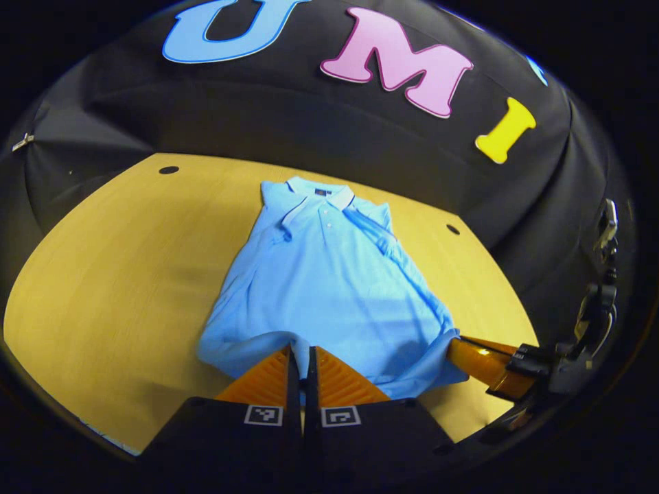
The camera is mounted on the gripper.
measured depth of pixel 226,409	2.1 inches
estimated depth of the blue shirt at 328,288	11.3 inches
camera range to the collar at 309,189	19.7 inches
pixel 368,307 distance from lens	11.0 inches
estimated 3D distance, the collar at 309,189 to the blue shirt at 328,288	12.0 inches
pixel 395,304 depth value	11.6 inches
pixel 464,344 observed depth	6.8 inches
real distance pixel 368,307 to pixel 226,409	9.6 inches
